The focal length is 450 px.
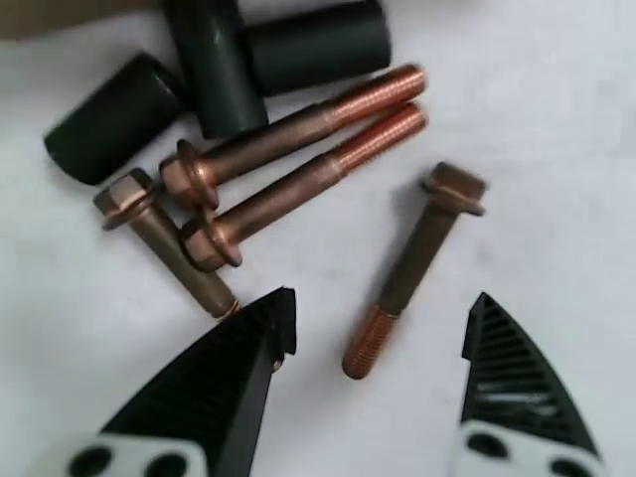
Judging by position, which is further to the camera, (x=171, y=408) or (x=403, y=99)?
(x=403, y=99)

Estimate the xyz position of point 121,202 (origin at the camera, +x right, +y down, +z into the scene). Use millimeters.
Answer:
(-49, -8, 117)

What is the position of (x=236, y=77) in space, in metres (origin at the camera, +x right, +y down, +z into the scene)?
(-0.018, -0.037, 0.109)

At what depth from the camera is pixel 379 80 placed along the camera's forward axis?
11.9cm

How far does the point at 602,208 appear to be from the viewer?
5.34 inches

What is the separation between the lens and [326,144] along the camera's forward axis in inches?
5.02

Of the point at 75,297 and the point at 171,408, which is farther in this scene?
the point at 75,297

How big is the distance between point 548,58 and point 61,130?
0.128m

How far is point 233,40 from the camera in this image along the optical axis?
0.354 ft

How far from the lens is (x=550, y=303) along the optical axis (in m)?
0.146

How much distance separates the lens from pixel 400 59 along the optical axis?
0.393 feet

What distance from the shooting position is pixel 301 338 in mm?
147

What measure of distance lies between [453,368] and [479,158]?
0.231 ft

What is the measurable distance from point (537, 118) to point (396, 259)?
0.184 ft

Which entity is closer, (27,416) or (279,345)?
(279,345)

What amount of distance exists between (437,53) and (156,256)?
9.8 cm

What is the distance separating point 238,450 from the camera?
8.7 centimetres
